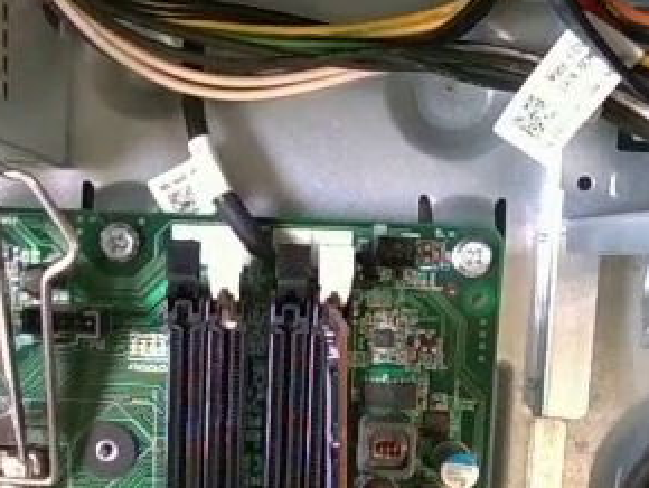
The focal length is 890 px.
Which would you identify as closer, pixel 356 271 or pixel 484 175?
pixel 356 271

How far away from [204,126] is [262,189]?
0.018 metres

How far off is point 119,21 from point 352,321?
74mm

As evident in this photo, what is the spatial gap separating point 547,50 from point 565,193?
0.030m

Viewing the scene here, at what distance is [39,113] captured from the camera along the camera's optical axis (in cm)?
16.8

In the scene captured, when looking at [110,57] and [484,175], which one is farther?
[484,175]

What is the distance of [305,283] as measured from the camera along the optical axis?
0.550 feet

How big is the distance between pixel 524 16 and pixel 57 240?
10.6cm

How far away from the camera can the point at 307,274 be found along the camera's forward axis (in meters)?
0.167

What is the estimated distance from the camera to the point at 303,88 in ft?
0.617

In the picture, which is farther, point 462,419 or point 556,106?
point 462,419

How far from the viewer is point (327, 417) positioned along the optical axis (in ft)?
0.549

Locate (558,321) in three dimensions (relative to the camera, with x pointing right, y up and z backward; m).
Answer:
(0.050, -0.017, -0.191)

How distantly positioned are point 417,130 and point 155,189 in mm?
57

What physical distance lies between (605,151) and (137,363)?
0.107 m

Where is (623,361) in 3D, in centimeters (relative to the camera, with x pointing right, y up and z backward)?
(6.7, -2.7, -20.0)

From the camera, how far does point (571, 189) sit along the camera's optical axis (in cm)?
19.1

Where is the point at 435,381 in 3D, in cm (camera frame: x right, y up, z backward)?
(2.3, -2.9, -18.4)

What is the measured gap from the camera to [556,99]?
0.160 m

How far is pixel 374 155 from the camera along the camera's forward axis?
0.194 metres

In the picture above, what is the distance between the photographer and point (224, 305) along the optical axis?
0.565ft
